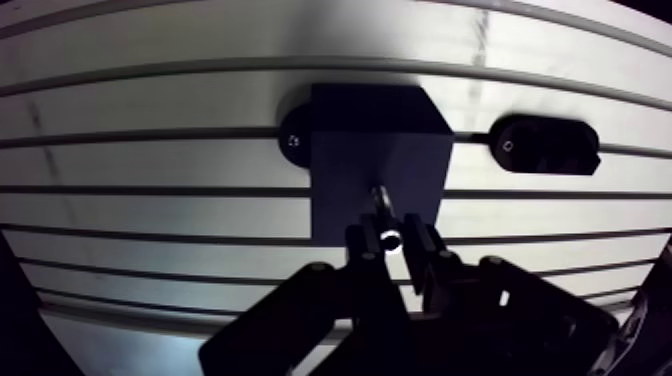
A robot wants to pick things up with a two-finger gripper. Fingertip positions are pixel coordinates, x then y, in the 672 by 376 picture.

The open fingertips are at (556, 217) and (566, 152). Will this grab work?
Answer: No

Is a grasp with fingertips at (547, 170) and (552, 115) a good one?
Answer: Yes

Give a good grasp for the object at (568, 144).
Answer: [[545, 179], [547, 104]]

